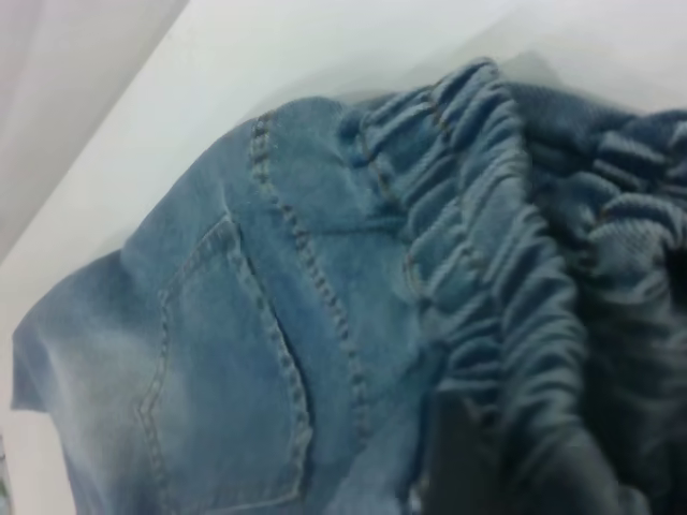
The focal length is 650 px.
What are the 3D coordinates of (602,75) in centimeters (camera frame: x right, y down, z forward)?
(6.9, -4.9, 17.1)

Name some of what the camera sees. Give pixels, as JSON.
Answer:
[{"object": "waistband", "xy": [506, 258]}]

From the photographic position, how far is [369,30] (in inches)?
9.46

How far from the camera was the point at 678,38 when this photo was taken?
6.08 inches

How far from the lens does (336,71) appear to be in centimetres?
25.8

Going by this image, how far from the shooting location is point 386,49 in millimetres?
234

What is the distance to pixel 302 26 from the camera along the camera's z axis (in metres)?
0.274

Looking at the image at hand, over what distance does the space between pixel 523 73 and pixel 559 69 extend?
0.040 feet

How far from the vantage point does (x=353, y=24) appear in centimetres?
24.7

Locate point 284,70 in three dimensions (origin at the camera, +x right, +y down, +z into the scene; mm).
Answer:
(-23, -85, 286)

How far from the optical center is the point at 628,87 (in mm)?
166

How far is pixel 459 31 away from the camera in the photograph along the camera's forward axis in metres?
0.207

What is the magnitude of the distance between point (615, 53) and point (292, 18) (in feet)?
0.497
